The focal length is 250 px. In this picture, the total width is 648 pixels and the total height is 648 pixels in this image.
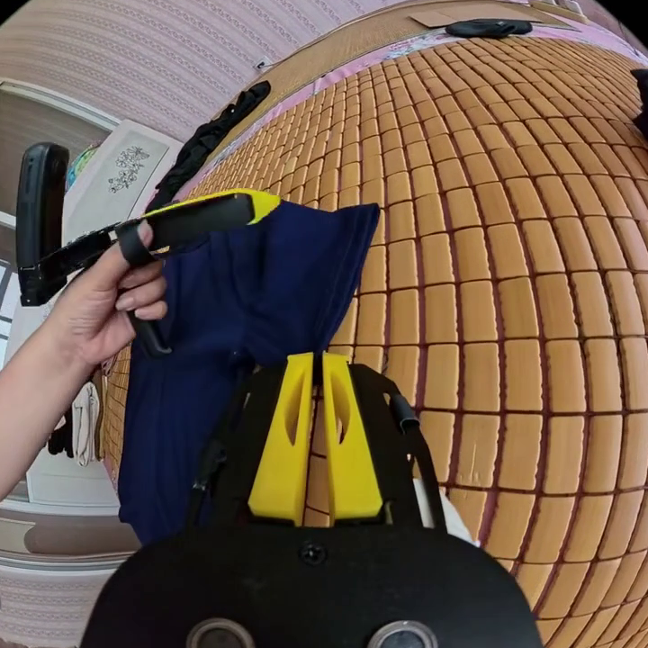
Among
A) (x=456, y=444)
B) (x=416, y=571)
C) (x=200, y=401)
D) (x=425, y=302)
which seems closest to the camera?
(x=416, y=571)

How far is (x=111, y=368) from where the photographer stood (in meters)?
0.733

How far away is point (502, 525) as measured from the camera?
0.089 m

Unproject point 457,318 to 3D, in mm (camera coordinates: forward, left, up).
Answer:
(151, -86, 5)

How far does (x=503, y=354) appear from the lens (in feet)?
0.416

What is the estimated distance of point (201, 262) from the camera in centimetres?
39.9

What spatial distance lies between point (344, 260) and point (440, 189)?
0.105 meters

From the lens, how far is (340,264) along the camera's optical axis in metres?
0.215

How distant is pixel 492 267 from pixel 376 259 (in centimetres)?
9.0

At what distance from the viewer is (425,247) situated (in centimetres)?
18.0

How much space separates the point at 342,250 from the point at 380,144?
0.155m

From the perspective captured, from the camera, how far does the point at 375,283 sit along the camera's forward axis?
0.643ft

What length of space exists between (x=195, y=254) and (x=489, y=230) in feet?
1.488

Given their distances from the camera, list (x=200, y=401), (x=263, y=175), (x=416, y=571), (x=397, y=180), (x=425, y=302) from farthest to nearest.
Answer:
1. (x=263, y=175)
2. (x=200, y=401)
3. (x=397, y=180)
4. (x=425, y=302)
5. (x=416, y=571)

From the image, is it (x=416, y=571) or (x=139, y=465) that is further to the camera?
(x=139, y=465)

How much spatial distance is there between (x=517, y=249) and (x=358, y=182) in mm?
172

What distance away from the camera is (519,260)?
13.6cm

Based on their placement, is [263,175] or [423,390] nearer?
[423,390]

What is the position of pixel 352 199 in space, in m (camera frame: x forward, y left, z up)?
(0.241, -0.029, 0.127)

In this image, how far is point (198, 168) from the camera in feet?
2.600

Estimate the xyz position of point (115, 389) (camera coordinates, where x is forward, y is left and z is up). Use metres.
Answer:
(0.620, 0.667, -0.189)

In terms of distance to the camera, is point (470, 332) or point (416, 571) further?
point (470, 332)

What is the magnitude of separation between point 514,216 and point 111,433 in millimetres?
1017
